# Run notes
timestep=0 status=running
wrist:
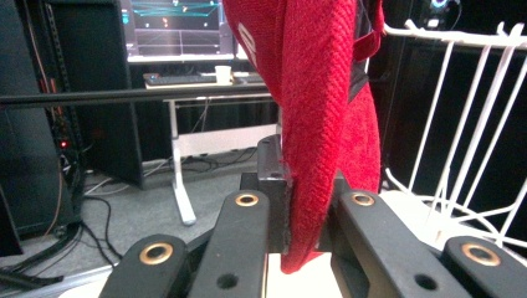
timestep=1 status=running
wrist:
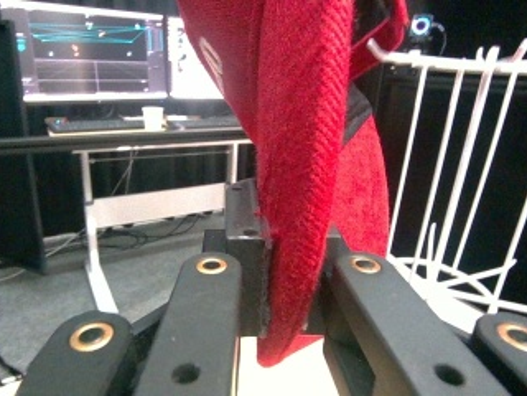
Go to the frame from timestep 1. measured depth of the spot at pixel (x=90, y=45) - 4.4 ft
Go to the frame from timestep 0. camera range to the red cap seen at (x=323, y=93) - 0.2 ft
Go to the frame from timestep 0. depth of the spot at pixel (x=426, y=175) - 4.7 ft
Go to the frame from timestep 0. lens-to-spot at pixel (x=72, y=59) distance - 4.9 ft
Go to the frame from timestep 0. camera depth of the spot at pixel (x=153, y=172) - 6.5 ft
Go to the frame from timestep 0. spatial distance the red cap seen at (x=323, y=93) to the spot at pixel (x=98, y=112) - 5.8 ft
